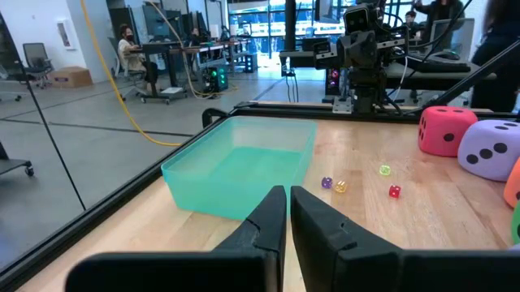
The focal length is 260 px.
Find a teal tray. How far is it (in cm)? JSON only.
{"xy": [252, 155], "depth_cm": 54.4}
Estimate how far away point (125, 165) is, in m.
2.472
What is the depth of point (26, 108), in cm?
453.2
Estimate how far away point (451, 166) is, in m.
0.466
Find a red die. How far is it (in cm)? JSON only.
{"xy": [447, 121], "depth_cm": 47.4}
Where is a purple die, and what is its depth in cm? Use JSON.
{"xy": [490, 144], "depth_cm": 40.4}
